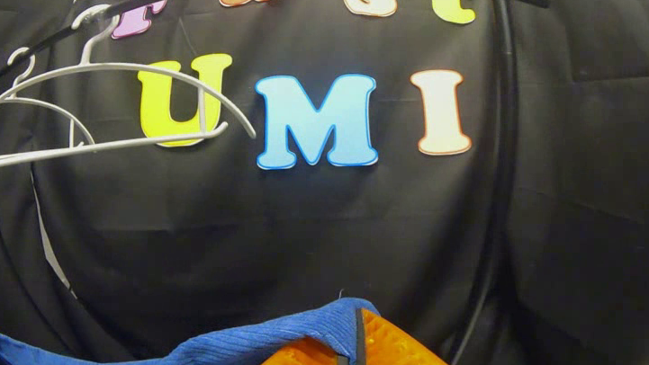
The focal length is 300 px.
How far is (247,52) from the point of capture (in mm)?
755

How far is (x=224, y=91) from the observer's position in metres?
0.764

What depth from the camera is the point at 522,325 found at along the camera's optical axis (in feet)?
1.962

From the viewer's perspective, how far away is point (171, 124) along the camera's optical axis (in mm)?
745

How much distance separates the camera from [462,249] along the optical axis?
817mm

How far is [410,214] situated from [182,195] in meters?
0.658

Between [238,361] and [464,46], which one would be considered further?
[464,46]

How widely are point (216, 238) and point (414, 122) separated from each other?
2.231ft

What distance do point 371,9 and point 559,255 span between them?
38.23 inches

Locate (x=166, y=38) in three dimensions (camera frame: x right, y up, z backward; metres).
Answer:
(-0.536, 0.533, -0.734)

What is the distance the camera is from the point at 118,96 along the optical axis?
0.722 meters

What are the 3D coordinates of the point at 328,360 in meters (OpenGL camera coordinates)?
(-0.001, -0.080, -0.094)

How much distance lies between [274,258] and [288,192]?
219 millimetres

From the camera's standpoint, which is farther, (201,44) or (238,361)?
(201,44)

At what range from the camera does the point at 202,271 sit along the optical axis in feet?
2.494

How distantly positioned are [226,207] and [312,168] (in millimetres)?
270

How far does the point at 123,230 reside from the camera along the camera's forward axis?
72.7 cm

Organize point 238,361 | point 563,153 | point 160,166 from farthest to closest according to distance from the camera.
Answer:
point 160,166 > point 563,153 > point 238,361

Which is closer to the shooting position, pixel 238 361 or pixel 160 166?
pixel 238 361

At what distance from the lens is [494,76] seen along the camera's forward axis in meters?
0.756

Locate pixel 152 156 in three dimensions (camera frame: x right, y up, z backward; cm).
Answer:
(-50.2, 8.2, -72.7)

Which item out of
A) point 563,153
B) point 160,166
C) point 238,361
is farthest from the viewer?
point 160,166

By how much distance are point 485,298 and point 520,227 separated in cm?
32.1
